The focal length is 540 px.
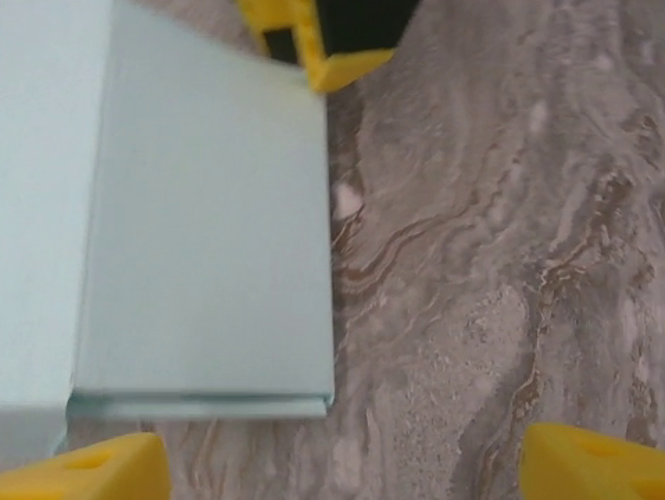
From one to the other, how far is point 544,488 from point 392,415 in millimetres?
193

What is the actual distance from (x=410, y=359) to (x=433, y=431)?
3.8 cm

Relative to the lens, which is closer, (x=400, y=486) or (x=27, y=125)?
(x=27, y=125)

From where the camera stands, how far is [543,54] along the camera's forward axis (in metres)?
0.409

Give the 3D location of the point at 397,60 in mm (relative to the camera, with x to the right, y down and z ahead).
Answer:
(42, -120, 343)

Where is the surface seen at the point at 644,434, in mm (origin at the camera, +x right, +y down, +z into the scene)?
(200, 118, 343)

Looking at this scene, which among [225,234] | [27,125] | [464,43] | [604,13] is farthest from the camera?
[604,13]

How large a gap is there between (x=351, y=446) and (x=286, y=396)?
0.071 m

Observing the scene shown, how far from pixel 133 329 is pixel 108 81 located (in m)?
0.084

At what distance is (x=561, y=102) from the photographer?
0.402 meters

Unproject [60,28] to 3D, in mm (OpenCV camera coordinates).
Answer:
(-91, -74, 181)

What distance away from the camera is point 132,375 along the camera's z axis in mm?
162

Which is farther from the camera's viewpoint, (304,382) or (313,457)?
(313,457)

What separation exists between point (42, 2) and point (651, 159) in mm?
434

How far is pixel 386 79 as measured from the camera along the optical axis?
1.097 ft

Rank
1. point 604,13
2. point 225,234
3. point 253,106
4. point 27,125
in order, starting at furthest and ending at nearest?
1. point 604,13
2. point 253,106
3. point 225,234
4. point 27,125

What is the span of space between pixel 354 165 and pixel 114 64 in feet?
0.490

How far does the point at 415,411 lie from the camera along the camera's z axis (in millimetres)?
278

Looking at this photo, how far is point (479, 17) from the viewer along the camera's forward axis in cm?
39.0

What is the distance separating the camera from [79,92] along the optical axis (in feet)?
0.578

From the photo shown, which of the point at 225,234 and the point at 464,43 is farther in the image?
the point at 464,43

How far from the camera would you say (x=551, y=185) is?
0.371 metres

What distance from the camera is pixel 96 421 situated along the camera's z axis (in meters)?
0.216
